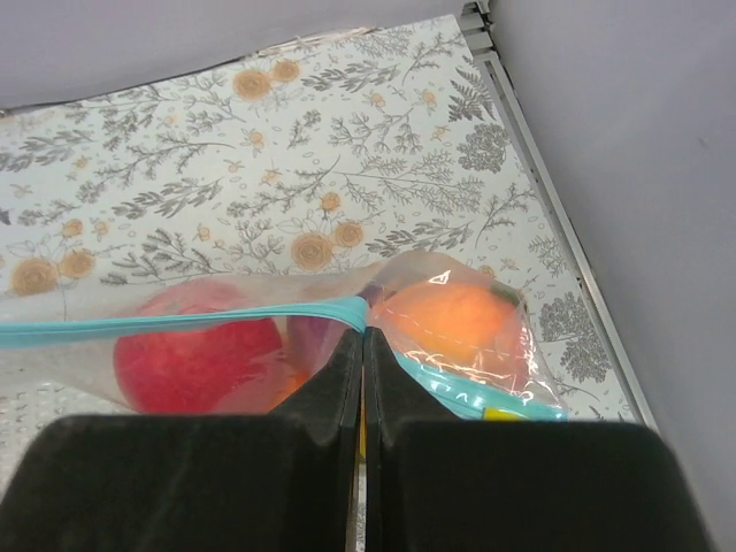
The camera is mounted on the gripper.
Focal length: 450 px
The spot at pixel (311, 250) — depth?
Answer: 0.448 m.
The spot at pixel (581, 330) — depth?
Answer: 0.446 m.
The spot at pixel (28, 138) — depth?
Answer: 0.456 m.
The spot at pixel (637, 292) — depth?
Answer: 0.441 m.
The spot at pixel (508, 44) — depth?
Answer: 0.536 m.
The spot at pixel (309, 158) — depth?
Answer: 0.473 m.
